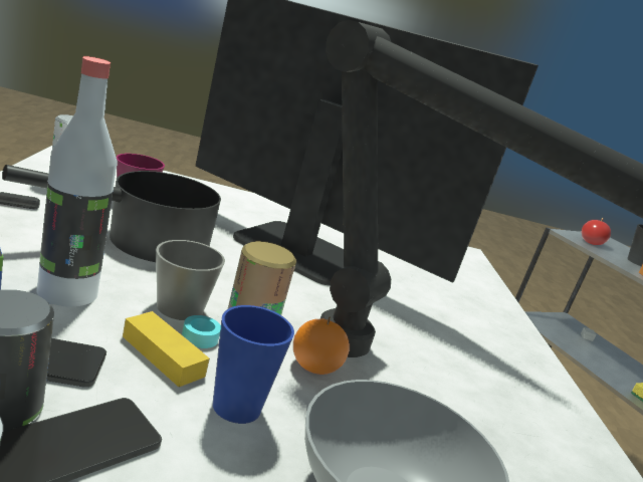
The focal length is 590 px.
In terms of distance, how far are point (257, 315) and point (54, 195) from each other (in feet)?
0.922

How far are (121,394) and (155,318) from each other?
0.122 meters

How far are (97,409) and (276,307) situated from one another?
0.902 feet

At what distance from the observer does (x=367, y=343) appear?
2.635 ft

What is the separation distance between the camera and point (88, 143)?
665 millimetres

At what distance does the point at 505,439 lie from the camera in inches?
28.66

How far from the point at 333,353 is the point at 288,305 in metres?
0.195

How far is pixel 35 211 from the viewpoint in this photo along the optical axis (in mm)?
958

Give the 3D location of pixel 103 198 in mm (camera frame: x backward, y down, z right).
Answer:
(-698, -51, -261)

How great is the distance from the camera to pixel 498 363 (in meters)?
0.909

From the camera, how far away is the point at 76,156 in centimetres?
66.1

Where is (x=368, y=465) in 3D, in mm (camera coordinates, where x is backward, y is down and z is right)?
(-608, 229, 47)

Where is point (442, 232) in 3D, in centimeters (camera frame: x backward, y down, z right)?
(-95.8, -1.4, 19.3)

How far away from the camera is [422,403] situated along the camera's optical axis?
2.093 ft

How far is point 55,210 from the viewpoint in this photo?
68.3 cm

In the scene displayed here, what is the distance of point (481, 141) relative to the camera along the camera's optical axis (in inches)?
35.54
